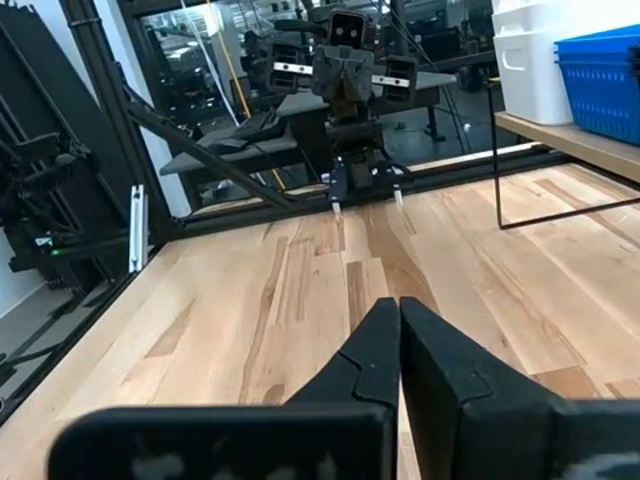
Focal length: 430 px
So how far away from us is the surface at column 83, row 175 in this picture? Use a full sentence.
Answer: From the viewpoint of this photo, the surface at column 83, row 175 is 108.1 cm away.
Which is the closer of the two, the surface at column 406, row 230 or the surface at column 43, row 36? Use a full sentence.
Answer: The nearer to the camera, of the surface at column 406, row 230 and the surface at column 43, row 36, is the surface at column 406, row 230.
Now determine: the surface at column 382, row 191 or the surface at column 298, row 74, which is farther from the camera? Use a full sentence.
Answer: Comparing how far the surface at column 382, row 191 and the surface at column 298, row 74 are from the camera, the farther is the surface at column 382, row 191.
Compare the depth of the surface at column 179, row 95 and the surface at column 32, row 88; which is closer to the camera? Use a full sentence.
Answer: The surface at column 179, row 95 and the surface at column 32, row 88 differ in depth, and the closer of them is the surface at column 32, row 88.
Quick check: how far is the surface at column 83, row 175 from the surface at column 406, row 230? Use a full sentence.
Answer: distance from the surface at column 83, row 175 to the surface at column 406, row 230 is roughly 83.6 cm
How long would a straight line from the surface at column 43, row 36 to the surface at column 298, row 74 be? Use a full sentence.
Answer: The segment joining the surface at column 43, row 36 and the surface at column 298, row 74 has a length of 296.6 cm.
